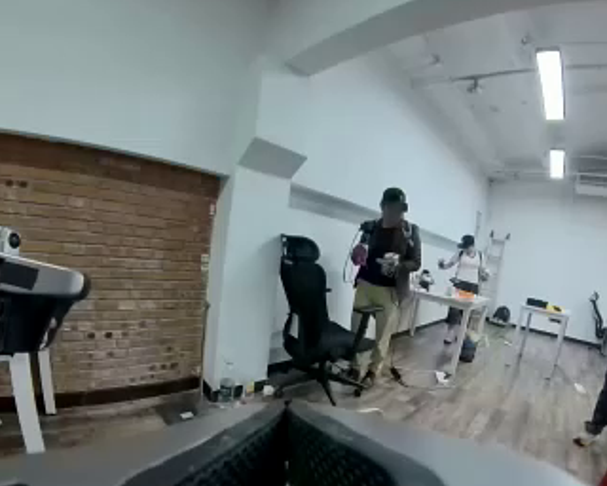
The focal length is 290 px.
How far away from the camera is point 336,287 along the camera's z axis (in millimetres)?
2601

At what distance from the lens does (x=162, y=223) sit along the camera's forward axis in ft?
4.99

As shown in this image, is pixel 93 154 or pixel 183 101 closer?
pixel 93 154

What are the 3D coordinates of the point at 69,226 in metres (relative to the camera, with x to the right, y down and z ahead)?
(-1.163, -0.095, 1.182)

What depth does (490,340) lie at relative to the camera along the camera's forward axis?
397.8 cm

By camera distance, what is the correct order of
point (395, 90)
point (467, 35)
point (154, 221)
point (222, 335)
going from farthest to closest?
point (395, 90) → point (467, 35) → point (222, 335) → point (154, 221)

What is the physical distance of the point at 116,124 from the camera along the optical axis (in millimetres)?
1201

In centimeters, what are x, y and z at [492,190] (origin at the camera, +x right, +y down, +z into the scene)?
(418.0, -119.2, 573.0)

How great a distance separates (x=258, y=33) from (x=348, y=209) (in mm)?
1591

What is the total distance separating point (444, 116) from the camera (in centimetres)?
376.2

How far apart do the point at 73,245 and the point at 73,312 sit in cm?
34.9

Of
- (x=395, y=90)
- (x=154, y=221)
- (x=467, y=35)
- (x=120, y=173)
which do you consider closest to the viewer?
(x=120, y=173)

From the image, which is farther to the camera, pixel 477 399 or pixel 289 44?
pixel 477 399

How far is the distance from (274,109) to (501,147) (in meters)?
4.72

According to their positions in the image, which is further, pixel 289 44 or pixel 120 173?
pixel 289 44

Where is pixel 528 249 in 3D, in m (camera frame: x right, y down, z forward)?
(4.592, 0.082, 5.047)

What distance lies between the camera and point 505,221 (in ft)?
17.95

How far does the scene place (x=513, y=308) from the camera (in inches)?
201.92

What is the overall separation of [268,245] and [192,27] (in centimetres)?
140.0

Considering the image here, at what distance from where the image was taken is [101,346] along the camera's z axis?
51.75 inches

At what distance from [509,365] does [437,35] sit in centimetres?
374.4

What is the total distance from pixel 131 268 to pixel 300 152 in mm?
1192

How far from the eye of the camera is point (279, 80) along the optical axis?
1565 millimetres
